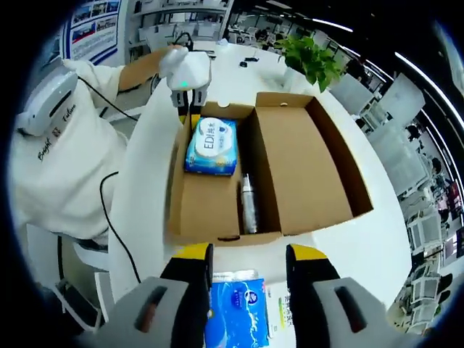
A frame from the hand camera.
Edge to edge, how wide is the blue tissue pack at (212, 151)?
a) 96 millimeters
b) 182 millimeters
a) 96 millimeters
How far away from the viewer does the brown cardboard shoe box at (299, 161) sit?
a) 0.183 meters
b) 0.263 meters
b) 0.263 meters
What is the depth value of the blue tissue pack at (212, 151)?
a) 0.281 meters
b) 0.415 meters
a) 0.281 meters
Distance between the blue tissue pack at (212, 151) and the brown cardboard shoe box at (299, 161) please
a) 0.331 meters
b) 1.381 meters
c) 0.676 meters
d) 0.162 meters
d) 0.162 meters
